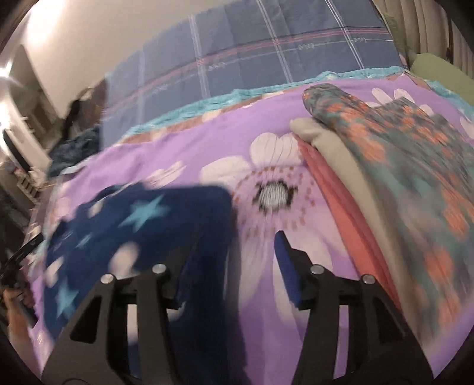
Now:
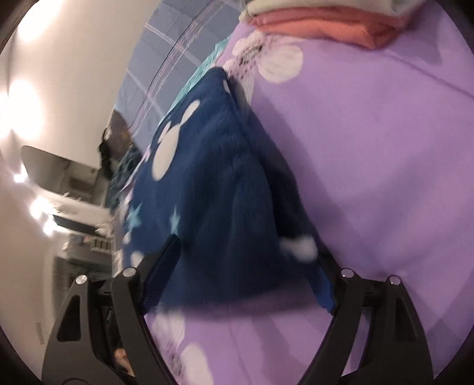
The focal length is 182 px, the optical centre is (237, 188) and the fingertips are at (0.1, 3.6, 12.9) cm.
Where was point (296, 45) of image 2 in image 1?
[333, 257]
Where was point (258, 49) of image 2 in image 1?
[287, 195]
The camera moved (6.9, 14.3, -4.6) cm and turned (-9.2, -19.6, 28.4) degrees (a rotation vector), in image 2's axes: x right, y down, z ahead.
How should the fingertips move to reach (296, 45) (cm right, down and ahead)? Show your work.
Match in image 1: (333, 257)
Lens distortion: large, but it has little effect on this depth
With the camera's turn undone = (333, 257) rotated by (9.2, 19.6, -28.4) degrees = (451, 156)
Shift in x = 451 - 296 = 155 px
Pixels from centre = 451 - 237 = 214 px
Depth = (focal length * move right - pixels from centre * move ahead) / shift = (182 * 6.9 - 214 * (-4.6)) / 155 = (1255.8 - (-984.4)) / 155 = 2240.2 / 155 = 14.5 cm
Right of the camera ≈ 6.5 cm
Down from the camera ≈ -15.7 cm
Offset = (right, down, depth) - fingertips = (6.5, -15.7, 14.5) - (0.1, 3.6, 12.9) = (6.4, -19.3, 1.6) cm
Is that point where the fingertips would close? no
